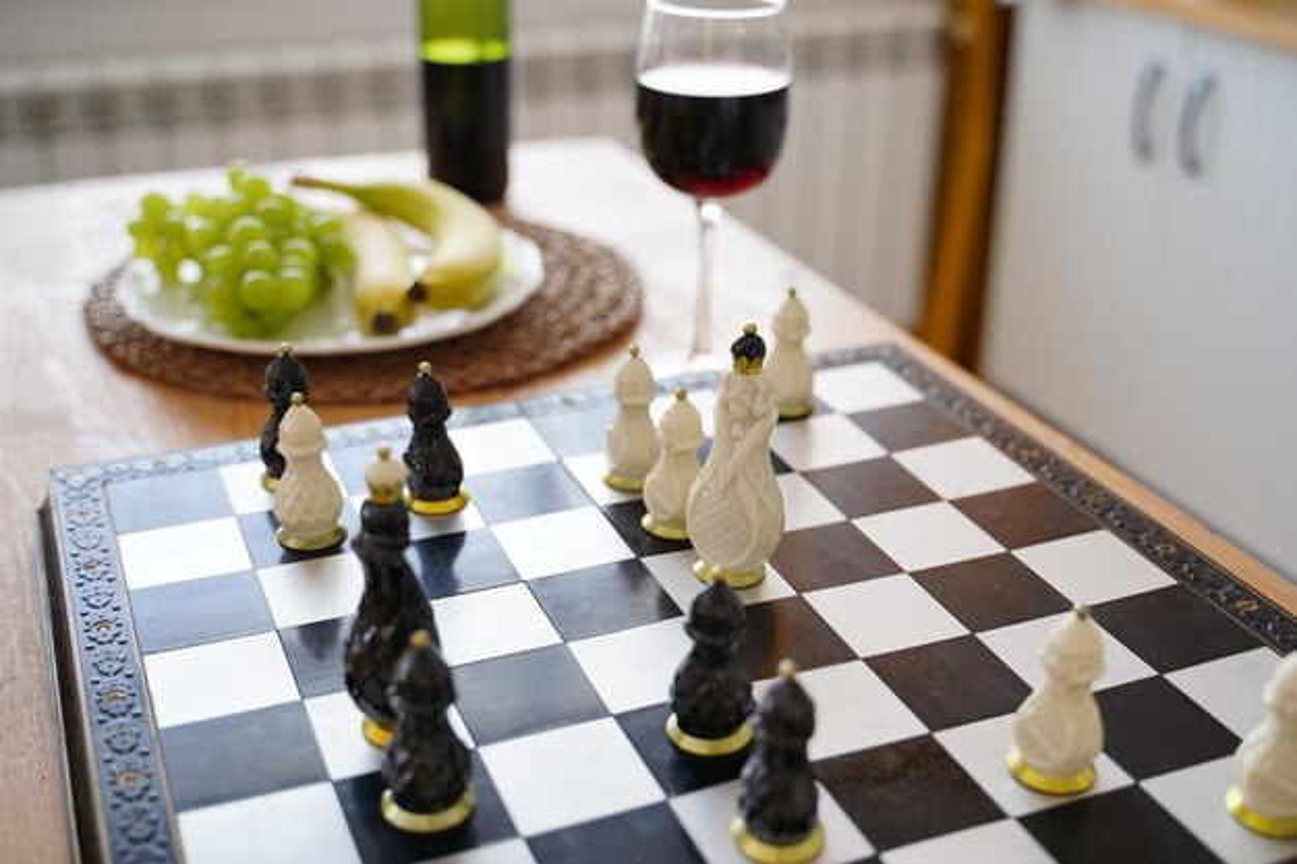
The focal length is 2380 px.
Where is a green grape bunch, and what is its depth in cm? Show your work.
Location: (241, 251)
Endpoints: (129, 228), (338, 270)
Span in pixels = √((338 − 129)² + (270 − 228)²) = 213 px
Actual span ≈ 13.5 cm
Distance from the camera = focal length × actual span / span in pixels = 2380 × 13.5 / 213 = 150.8 cm
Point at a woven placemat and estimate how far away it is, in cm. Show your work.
Location: (384, 376)
Endpoints: (102, 351), (641, 309)
Span in pixels = √((641 − 102)² + (351 − 309)²) = 541 px
Actual span ≈ 33.8 cm
Distance from the camera = focal length × actual span / span in pixels = 2380 × 33.8 / 541 = 148.7 cm
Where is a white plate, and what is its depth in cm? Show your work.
Location: (330, 311)
Endpoints: (135, 320), (541, 282)
Span in pixels = √((541 − 135)² + (320 − 282)²) = 408 px
Actual span ≈ 25.6 cm
Distance from the camera = focal length × actual span / span in pixels = 2380 × 25.6 / 408 = 149.3 cm
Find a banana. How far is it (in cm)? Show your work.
Location: (446, 231)
Endpoints: (297, 177), (494, 280)
Span in pixels = √((494 − 297)² + (280 − 177)²) = 222 px
Actual span ≈ 14.4 cm
Distance from the camera = focal length × actual span / span in pixels = 2380 × 14.4 / 222 = 154.4 cm
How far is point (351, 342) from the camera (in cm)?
145.2
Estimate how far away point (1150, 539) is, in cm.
124.6
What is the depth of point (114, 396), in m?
1.424
